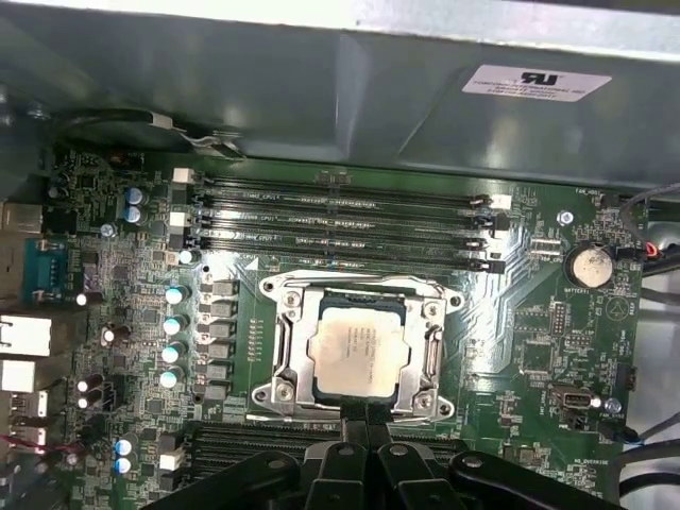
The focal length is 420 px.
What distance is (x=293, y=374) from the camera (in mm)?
212

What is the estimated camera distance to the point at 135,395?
0.705 ft

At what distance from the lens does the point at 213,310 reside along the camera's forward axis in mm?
208

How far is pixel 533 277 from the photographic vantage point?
0.216 metres

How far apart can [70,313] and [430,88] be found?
189mm

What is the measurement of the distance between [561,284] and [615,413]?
75mm

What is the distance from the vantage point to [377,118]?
0.140 m

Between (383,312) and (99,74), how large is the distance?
0.489 ft

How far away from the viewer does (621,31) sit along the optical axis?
6.4cm

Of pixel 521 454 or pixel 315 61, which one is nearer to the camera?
pixel 315 61

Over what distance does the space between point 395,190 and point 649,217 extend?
146 mm

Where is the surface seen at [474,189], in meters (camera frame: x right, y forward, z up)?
(0.068, 0.211, 0.035)

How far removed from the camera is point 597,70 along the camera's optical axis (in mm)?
91

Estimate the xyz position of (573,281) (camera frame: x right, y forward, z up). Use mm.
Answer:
(120, 214, -11)

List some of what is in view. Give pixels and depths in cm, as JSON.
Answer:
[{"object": "green motherboard", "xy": [531, 352], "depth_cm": 21.7}, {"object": "cpu", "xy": [360, 344], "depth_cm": 20.7}]

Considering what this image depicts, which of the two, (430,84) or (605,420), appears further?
(605,420)

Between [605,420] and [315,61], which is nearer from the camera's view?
[315,61]

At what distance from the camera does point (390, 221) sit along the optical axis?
0.693 ft
